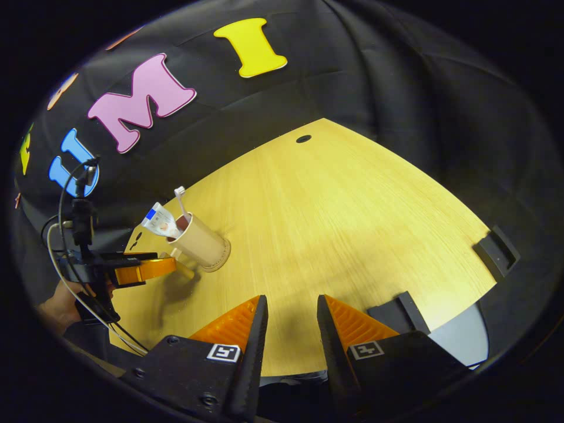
**Question:** Which one's further back, the spot at (363, 247) or the cup at pixel (201, 242)? Return JSON.
**Answer:** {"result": "cup at pixel (201, 242)"}

**Question:** Estimate the camera's range to the spot at (269, 309). Answer in m. Return JSON.
**Answer:** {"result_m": 0.240}

**Question:** Who's closer to the camera, the spot at (284, 359) or the spot at (354, 84)? Return JSON.
**Answer:** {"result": "spot at (284, 359)"}

**Question:** Based on this photo, what's the distance between the cup at pixel (201, 242) and the spot at (381, 121) (m)? Return JSON.
**Answer:** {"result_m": 0.757}

**Question:** What's the straight distance from the spot at (230, 235) over to the spot at (269, 309) (m)? Return JSON.
**Answer:** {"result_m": 0.220}

**Question:** Work out how far the spot at (253, 180) is from the spot at (354, 84). Answer in m. Return JSON.
**Answer:** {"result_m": 0.575}

